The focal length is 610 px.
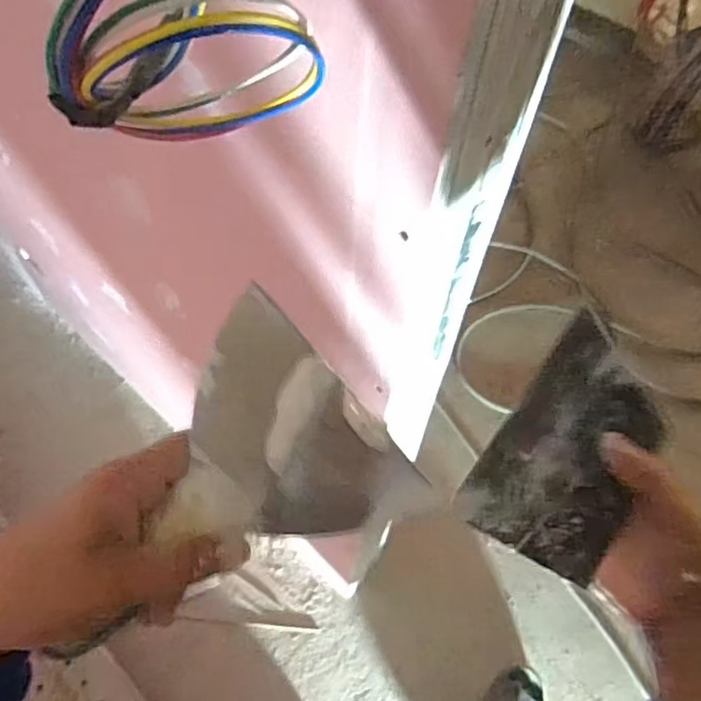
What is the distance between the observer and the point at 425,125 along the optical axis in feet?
0.996

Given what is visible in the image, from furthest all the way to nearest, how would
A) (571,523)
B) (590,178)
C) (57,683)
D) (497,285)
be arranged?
(590,178) → (497,285) → (57,683) → (571,523)

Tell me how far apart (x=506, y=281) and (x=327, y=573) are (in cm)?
105.4

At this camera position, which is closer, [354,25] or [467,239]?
[354,25]

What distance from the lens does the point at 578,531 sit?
339 mm

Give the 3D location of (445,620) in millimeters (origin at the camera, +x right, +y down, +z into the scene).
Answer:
(206, 586, 1336)

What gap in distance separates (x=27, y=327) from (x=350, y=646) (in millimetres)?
1266

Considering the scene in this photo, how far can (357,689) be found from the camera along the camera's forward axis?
1.308 m

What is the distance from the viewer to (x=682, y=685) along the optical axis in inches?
14.43

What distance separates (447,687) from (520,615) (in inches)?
9.58

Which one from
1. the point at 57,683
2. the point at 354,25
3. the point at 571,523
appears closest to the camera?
the point at 354,25

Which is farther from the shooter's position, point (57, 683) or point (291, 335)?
point (57, 683)

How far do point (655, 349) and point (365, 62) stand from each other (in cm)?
173.9

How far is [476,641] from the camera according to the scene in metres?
1.314

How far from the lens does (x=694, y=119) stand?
6.944 ft

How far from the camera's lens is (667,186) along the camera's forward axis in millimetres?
2182

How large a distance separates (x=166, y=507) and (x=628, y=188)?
2.301m

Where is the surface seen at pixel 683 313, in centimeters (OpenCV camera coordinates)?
(99.1, -11.1, 182.9)

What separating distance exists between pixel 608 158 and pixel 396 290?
219.5cm

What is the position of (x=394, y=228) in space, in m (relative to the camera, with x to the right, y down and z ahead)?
(0.026, -0.074, 0.373)

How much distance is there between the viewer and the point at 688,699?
0.364 meters

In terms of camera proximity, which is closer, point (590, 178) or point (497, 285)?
point (497, 285)

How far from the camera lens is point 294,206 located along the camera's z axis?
441mm
